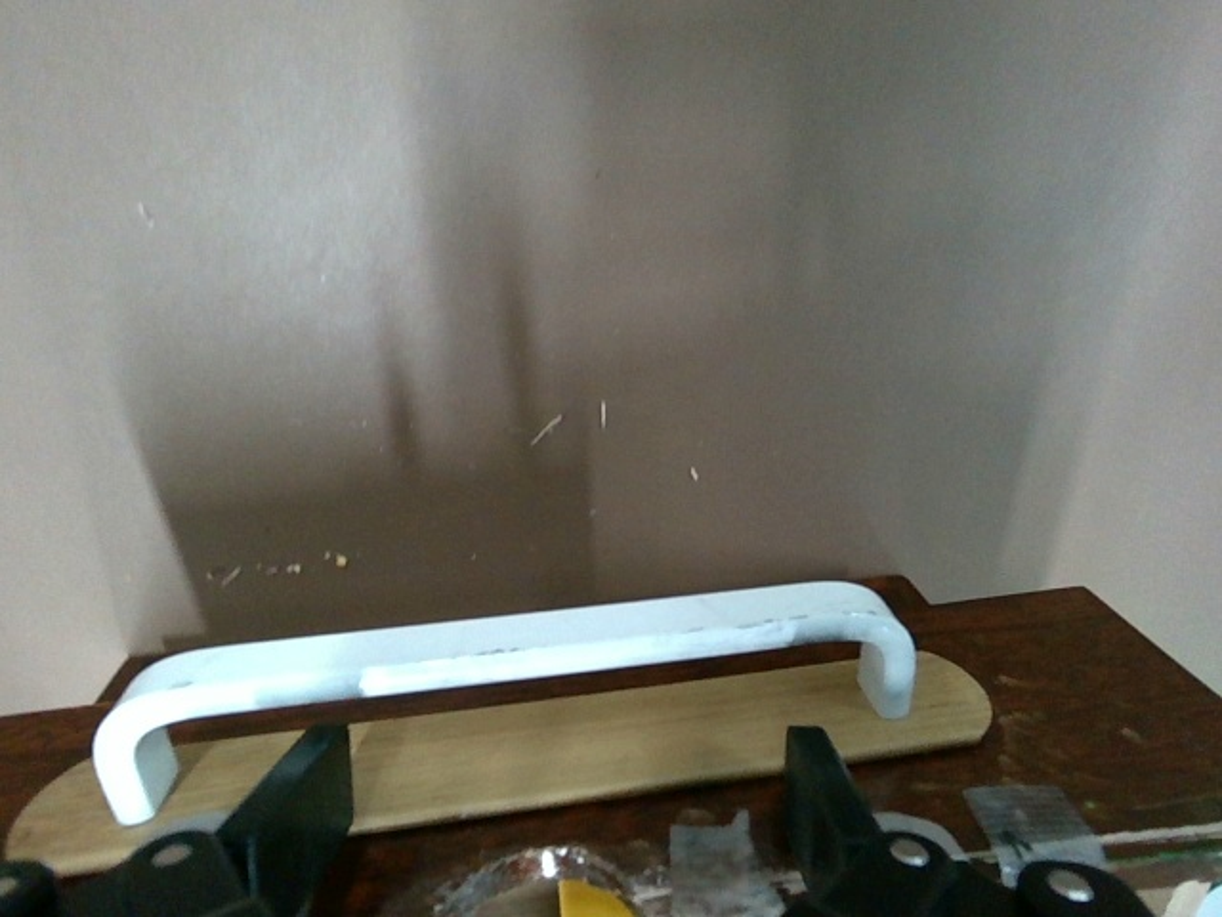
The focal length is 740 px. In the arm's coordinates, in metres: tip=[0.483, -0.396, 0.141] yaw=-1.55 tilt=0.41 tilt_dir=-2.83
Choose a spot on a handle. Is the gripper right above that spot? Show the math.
Handle: at (596, 639)
Where the gripper would land: (543, 451)
Offset right in the image ≈ 0.008 m
Offset up in the image ≈ 0.018 m (measured in the arm's xy plane; from this camera angle, the point appears below the landing spot)
Image right, in the arm's axes = (cos(yaw), sin(yaw)) = (cos(-1.55), sin(-1.55)) = (0.021, -1.000)
Image up, in the arm's axes = (-sin(yaw), cos(yaw)) = (1.000, 0.021)
Move = offset right · image right + offset up · image up = 0.008 · (0.021, -1.000) + 0.018 · (1.000, 0.021) = (0.018, -0.008) m
Target = tip + move = (0.483, -0.396) + (0.018, -0.008) = (0.501, -0.404) m
Distance to move = √(0.018² + (-0.008)²) = 0.01970 m
Lined up (within 0.02 m)? 0.01970 < 0.02, so yes
